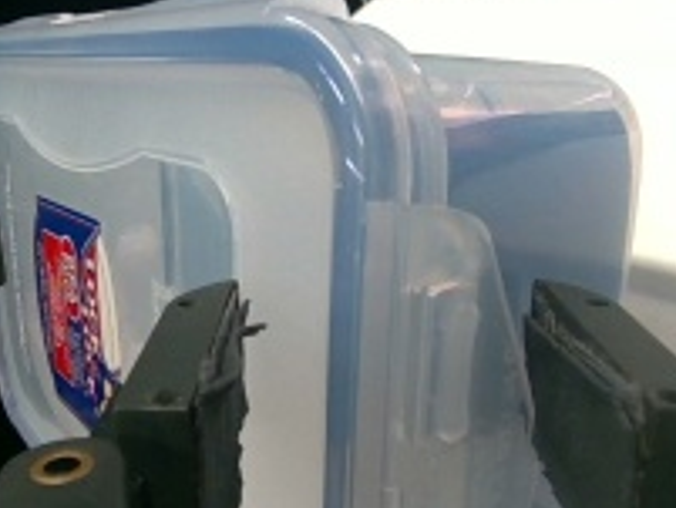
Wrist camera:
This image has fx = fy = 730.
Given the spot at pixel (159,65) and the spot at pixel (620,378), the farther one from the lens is the spot at pixel (159,65).
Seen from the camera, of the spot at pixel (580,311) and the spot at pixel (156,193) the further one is the spot at pixel (156,193).
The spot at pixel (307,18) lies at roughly 0.090 m from the camera.
